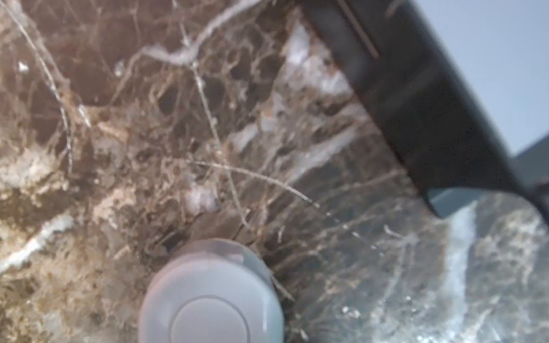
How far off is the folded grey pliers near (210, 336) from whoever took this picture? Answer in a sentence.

Measured from the camera, the folded grey pliers near (210, 336) is 2.5 inches away.

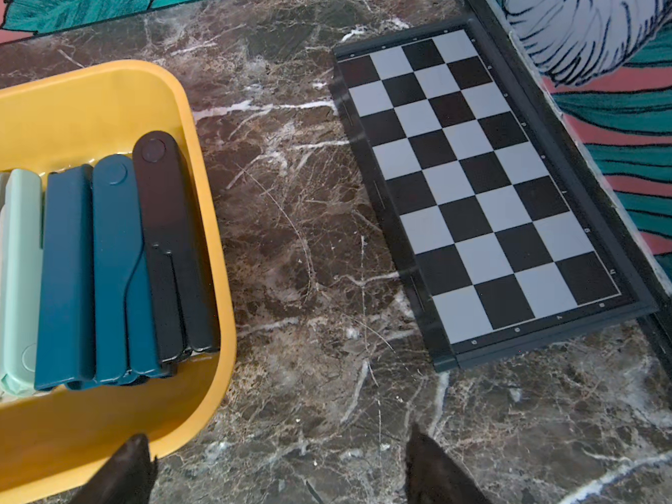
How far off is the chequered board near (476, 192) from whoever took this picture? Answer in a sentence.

Measured from the camera, the chequered board near (476, 192) is 10.2 inches away.

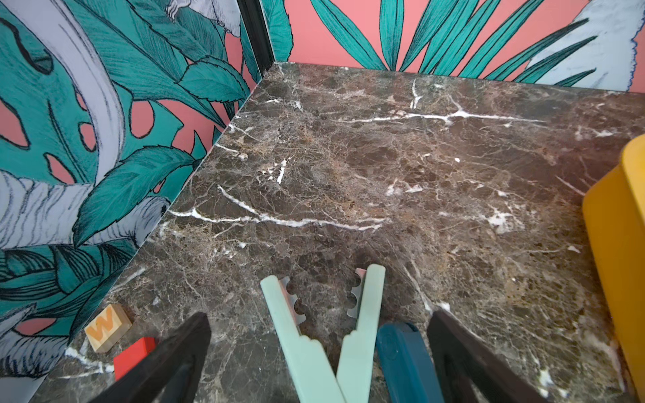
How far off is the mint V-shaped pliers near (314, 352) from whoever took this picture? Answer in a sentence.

Measured from the camera, the mint V-shaped pliers near (314, 352) is 7.2 inches away.

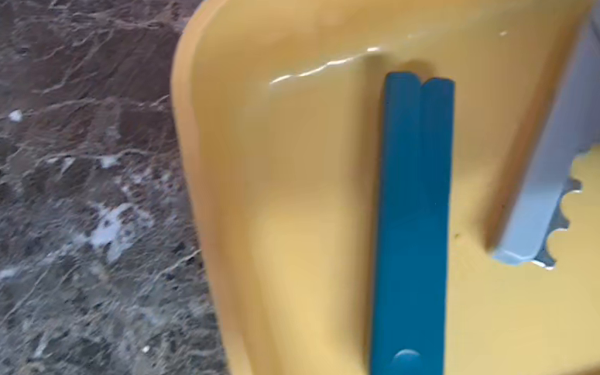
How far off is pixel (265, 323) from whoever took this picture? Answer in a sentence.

Measured from the camera, pixel (265, 323) is 9.7 inches away.

